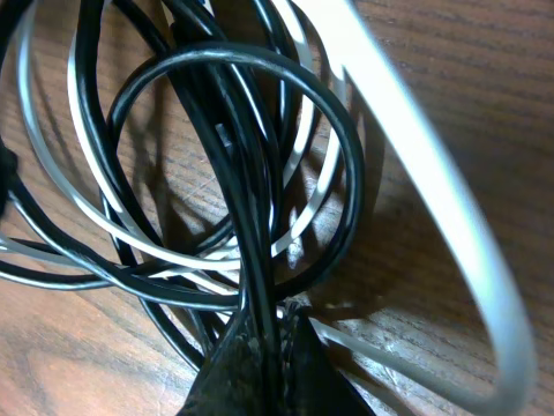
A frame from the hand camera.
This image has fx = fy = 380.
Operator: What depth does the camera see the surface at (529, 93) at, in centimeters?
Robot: Approximately 8.1 centimeters
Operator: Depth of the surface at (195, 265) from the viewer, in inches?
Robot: Approximately 4.1 inches
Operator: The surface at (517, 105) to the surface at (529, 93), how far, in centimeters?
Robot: Approximately 0.3 centimeters
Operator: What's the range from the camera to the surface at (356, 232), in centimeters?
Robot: Approximately 9.9 centimeters
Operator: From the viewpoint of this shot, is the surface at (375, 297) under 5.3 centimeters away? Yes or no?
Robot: No
